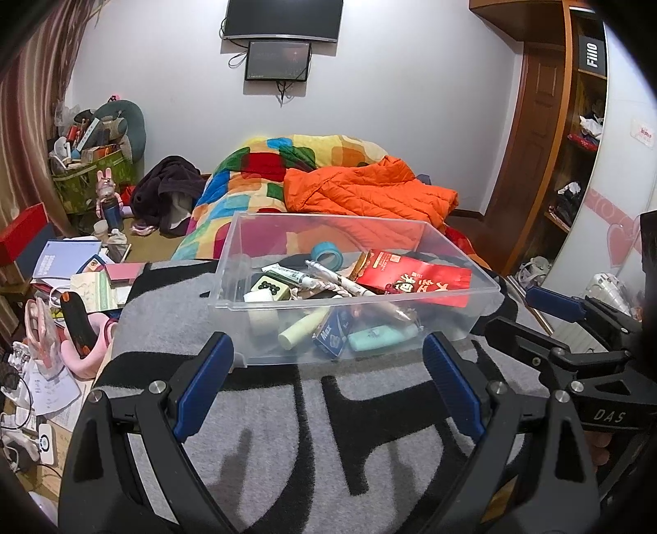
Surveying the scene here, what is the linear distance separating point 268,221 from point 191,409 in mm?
245

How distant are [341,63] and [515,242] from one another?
2.026 metres

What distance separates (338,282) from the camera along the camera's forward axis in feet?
0.889

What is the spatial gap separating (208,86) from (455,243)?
1.711 metres

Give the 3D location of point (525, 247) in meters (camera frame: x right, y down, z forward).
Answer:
(1.239, -0.110, 1.227)

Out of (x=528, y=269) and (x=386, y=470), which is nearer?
(x=386, y=470)

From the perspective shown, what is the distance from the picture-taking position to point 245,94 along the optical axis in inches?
52.29

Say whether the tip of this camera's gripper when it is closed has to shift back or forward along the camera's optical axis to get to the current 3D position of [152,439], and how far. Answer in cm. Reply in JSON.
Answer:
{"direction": "back", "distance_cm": 8.8}

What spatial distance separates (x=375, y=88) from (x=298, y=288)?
1.781 meters

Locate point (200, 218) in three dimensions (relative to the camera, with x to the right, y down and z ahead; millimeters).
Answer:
(-402, -147, 708)

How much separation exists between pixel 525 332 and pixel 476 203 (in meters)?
2.662

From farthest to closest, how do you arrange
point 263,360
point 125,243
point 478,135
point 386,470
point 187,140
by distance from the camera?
point 478,135 → point 187,140 → point 125,243 → point 263,360 → point 386,470

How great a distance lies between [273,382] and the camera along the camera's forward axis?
185 millimetres

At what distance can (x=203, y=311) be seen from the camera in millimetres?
228

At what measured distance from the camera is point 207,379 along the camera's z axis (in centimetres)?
8.1

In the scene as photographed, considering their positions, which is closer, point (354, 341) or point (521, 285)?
point (354, 341)

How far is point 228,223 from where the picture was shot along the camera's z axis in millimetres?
544

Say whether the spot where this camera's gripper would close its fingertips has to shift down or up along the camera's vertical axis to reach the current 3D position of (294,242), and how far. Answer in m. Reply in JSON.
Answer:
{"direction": "up", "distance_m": 0.064}

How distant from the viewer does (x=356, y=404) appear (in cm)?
17.5

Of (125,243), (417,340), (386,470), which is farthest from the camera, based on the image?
(125,243)

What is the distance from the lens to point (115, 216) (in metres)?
0.754

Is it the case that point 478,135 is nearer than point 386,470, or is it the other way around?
point 386,470

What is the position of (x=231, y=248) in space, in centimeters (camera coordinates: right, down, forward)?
(-8.6, -1.5, 21.4)

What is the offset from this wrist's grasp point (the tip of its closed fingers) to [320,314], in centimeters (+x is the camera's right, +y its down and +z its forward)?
(-0.5, -0.2, 4.0)

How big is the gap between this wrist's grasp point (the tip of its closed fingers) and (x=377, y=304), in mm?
58

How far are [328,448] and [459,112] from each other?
7.589 feet

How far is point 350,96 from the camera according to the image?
1.472 m
